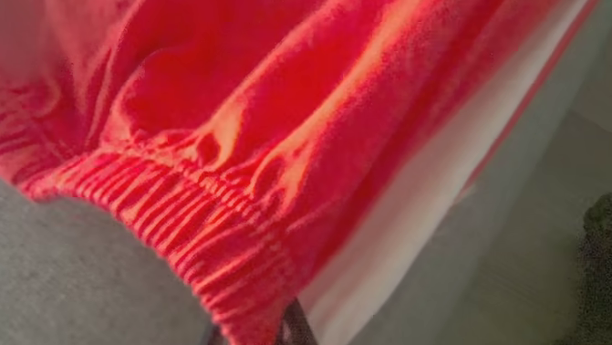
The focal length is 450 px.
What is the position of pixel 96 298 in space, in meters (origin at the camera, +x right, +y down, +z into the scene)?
(-0.061, 0.036, 0.120)

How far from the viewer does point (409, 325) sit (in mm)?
164

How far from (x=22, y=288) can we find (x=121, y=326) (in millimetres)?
30

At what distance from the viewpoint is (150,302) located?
0.409 ft

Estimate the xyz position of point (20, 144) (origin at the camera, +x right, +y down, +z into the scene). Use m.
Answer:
(-0.080, -0.009, 0.120)

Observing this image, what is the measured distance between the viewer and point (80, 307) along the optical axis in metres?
0.118

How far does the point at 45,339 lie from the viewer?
0.113 m

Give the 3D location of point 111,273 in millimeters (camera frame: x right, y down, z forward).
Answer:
(-57, 29, 124)

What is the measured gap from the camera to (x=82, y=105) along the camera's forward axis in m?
0.131

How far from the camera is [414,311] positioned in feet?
0.542

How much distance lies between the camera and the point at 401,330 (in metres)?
0.161

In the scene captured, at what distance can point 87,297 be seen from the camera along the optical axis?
12.0 cm

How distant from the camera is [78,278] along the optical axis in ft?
0.396
